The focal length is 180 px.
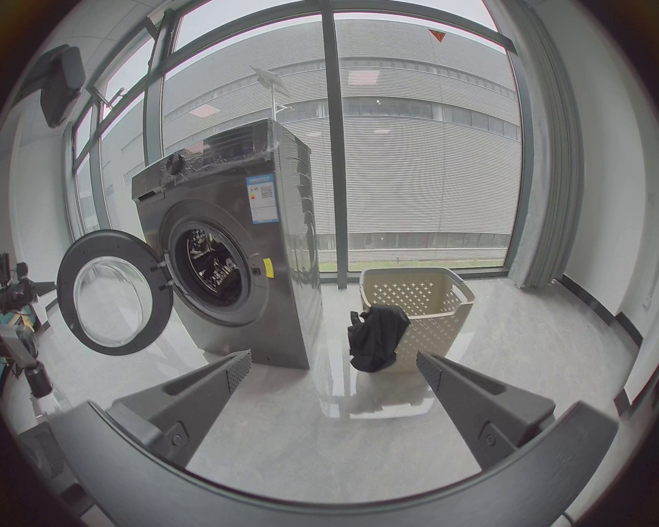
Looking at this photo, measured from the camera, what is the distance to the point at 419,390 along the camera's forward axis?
1.716 ft

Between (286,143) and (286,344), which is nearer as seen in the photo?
(286,143)

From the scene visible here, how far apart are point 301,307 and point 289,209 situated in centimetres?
29.6

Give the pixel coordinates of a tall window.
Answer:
[426, 137]

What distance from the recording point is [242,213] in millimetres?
395

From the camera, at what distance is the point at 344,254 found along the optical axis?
43.16 inches

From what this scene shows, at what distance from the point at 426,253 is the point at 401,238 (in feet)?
0.766

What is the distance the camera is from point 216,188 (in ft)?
1.223

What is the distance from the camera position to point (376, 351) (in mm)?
465

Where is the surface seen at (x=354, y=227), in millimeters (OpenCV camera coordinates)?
(161, -230, 1156)

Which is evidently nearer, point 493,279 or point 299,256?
point 299,256

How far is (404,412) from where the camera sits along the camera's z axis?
0.458m

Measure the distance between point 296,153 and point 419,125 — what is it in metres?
0.915

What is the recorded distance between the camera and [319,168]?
979mm

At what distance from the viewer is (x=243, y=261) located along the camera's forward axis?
0.462 m

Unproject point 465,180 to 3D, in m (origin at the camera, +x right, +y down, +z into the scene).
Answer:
(0.919, -0.553, 0.955)

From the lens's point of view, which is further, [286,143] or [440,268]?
[440,268]

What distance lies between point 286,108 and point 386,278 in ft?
3.629
